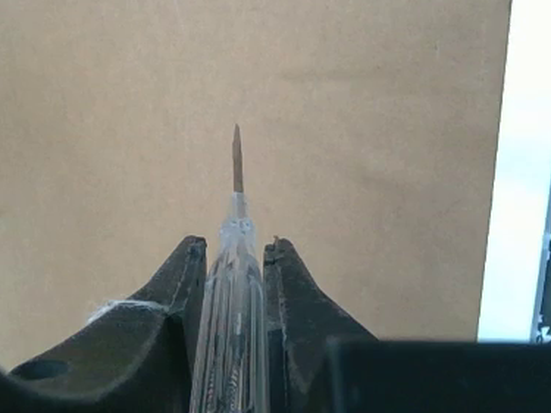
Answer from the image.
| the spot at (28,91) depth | 12.8 inches |
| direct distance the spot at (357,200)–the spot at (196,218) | 3.2 inches |
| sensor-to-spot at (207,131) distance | 10.8 inches |
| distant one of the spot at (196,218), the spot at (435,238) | the spot at (196,218) |
